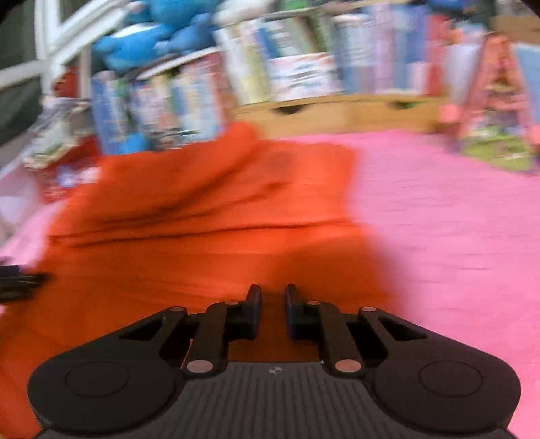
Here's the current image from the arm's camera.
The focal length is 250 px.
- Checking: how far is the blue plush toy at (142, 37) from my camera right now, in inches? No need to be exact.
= 16
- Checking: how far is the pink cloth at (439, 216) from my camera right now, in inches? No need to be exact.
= 9
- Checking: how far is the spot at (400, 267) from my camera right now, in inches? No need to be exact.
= 8
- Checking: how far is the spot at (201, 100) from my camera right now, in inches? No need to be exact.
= 20
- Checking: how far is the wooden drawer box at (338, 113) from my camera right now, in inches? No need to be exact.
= 19
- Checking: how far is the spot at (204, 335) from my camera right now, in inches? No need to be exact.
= 3
